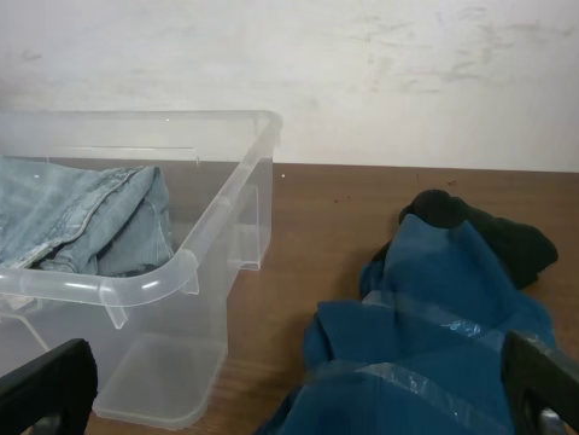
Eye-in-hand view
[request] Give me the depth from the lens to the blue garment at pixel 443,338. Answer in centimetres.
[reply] 22.8 cm
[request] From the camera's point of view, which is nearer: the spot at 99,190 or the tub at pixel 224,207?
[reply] the tub at pixel 224,207
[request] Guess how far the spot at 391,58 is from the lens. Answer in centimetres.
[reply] 52.9 cm
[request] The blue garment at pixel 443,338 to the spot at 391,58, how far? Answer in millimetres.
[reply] 418 mm
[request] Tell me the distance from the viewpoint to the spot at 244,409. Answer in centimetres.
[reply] 26.5 cm
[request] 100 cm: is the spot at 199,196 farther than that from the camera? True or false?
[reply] false
